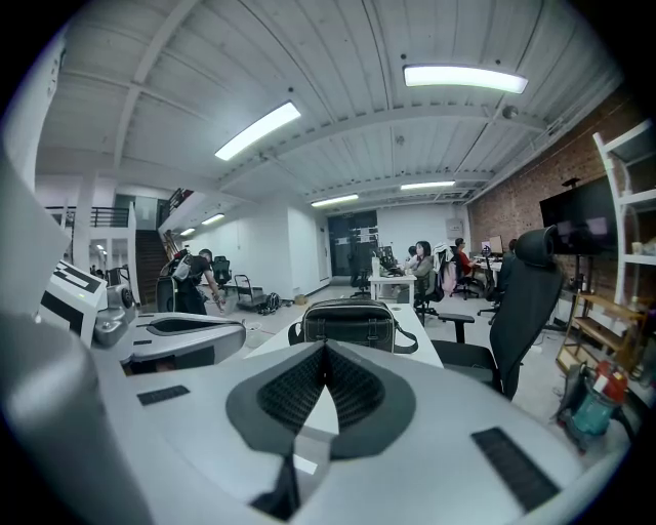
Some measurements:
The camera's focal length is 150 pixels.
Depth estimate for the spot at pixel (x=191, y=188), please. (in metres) 2.19
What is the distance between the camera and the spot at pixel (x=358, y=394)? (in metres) 0.08
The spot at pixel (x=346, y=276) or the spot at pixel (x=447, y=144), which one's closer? spot at pixel (x=447, y=144)
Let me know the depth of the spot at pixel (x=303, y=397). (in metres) 0.08
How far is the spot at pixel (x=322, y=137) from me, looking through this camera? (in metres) 1.71
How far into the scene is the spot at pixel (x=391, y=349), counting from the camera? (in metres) 0.37
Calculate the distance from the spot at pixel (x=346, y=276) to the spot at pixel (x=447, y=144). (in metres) 4.34
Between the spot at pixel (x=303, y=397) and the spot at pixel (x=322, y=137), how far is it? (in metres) 2.42
